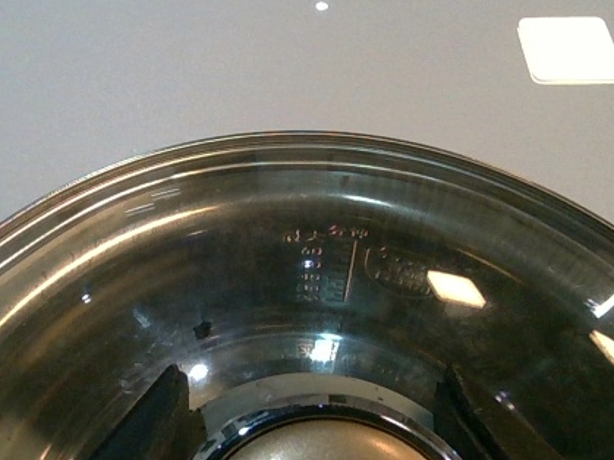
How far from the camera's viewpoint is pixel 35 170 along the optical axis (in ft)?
1.159

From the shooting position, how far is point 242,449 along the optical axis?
76 millimetres

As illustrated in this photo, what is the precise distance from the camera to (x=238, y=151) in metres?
0.178

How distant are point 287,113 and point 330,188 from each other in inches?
8.42

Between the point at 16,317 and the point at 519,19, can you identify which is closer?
the point at 16,317

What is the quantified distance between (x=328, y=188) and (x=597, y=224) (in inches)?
3.02

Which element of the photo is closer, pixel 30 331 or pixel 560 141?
pixel 30 331

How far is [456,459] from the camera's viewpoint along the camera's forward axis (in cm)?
8.3

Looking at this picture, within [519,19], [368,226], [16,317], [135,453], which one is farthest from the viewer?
[519,19]

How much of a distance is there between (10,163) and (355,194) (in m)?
0.271

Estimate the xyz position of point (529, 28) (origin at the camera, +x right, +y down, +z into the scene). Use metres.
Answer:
(0.156, -0.142, 0.433)

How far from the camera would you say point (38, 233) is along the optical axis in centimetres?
15.4

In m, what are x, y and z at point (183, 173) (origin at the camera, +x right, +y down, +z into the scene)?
(-0.037, -0.017, 0.173)

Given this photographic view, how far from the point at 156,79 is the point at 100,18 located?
86mm

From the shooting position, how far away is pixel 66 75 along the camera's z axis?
40.3cm

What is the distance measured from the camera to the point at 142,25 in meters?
0.433

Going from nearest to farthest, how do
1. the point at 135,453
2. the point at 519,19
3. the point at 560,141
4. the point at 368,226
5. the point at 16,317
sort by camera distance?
the point at 135,453 < the point at 16,317 < the point at 368,226 < the point at 560,141 < the point at 519,19

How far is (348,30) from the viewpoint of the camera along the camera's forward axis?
43.0 cm

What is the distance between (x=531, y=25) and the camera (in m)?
0.435

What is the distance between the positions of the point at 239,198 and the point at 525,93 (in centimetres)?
28.7

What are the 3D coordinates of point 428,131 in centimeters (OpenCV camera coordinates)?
(7.5, -6.1, 37.6)

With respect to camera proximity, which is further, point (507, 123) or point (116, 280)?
point (507, 123)

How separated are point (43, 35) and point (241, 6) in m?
0.149
